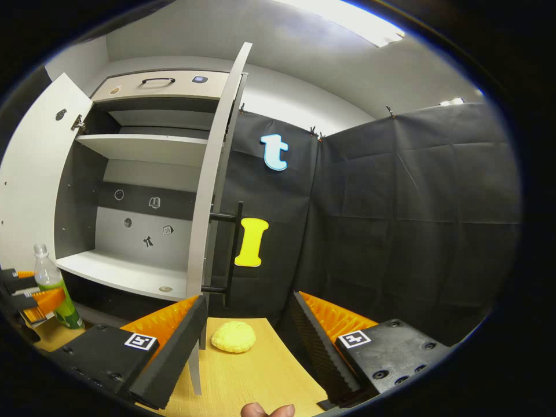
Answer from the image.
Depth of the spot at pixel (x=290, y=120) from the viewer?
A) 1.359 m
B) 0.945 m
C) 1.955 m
A) 1.359 m
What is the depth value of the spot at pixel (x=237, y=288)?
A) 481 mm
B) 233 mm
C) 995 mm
C) 995 mm
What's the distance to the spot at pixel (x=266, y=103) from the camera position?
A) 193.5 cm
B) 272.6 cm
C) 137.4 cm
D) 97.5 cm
C) 137.4 cm
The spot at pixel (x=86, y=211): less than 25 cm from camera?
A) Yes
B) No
B) No
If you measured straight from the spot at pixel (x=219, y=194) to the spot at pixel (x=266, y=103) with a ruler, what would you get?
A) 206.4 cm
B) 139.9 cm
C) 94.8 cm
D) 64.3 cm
B) 139.9 cm
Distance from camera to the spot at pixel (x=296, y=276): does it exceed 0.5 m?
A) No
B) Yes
B) Yes
